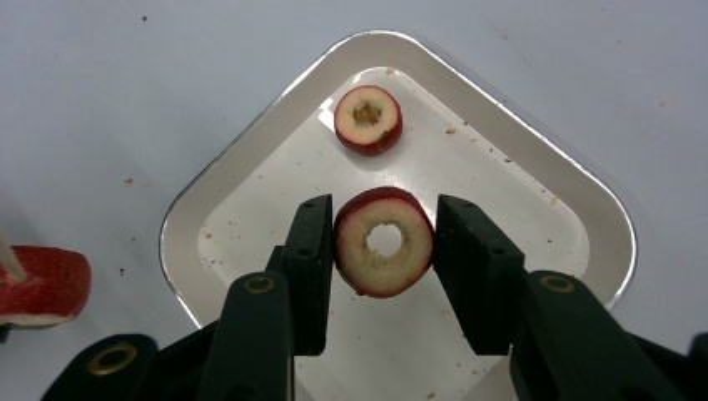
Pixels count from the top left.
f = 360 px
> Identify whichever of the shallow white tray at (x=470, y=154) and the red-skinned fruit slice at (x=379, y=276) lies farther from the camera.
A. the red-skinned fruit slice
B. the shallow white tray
B. the shallow white tray
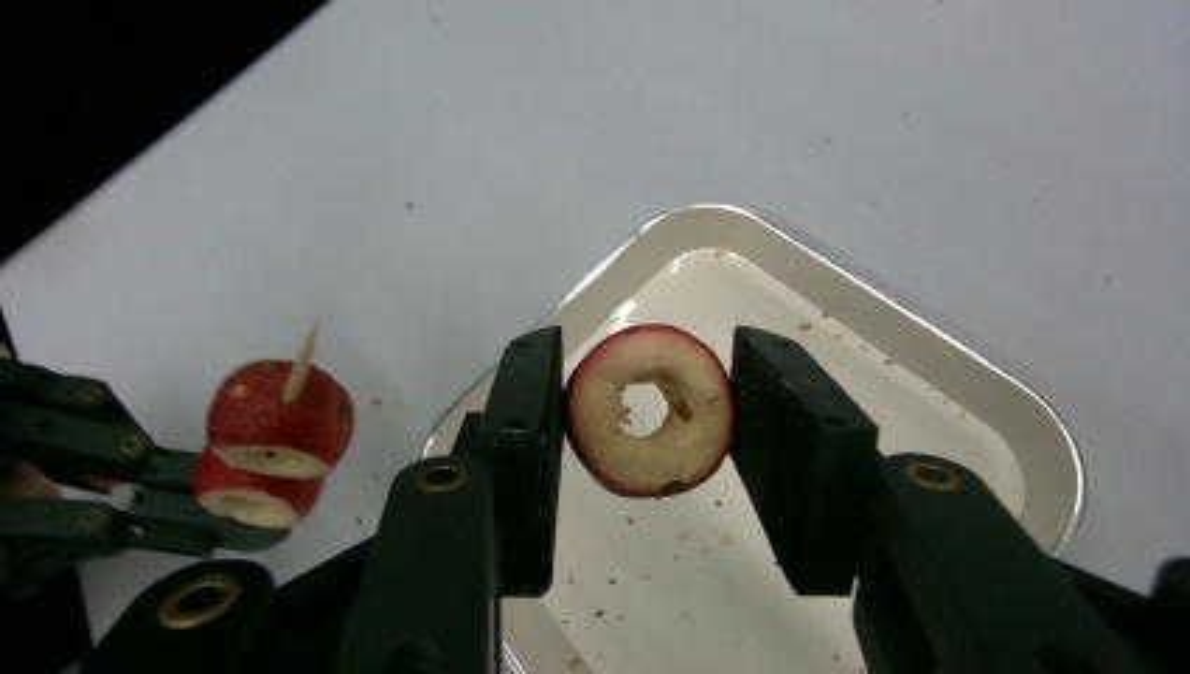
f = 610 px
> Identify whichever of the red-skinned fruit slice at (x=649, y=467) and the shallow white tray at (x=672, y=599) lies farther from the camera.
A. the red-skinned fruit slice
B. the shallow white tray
B. the shallow white tray
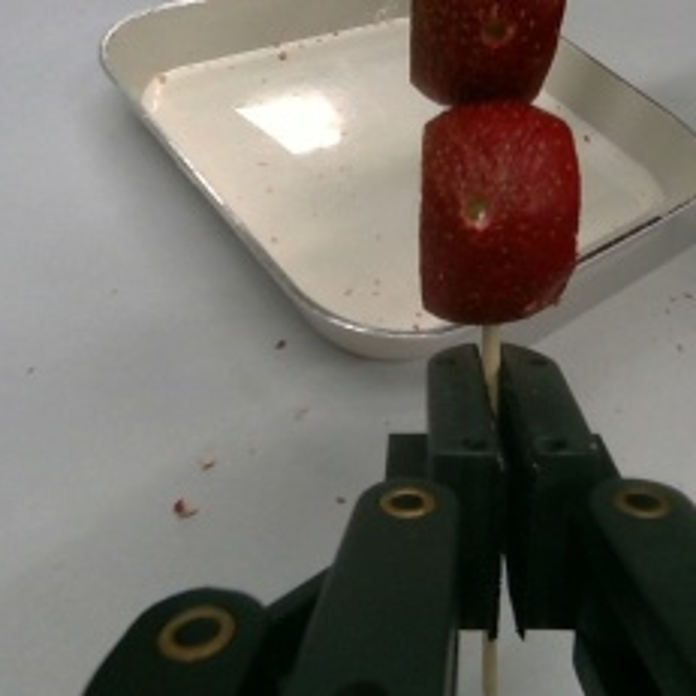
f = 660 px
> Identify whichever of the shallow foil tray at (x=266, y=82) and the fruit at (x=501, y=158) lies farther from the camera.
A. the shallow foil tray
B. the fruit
A. the shallow foil tray
